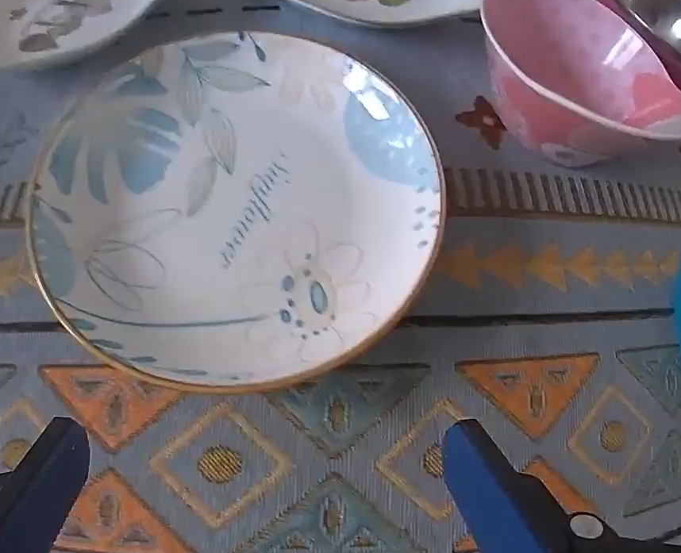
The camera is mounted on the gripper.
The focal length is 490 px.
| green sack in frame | False. |
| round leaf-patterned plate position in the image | x=235, y=213 |
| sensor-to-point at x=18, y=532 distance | 6.8 centimeters. |
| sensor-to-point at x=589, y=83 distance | 31.2 centimeters. |
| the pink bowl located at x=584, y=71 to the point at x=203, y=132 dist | 27.7 centimeters. |
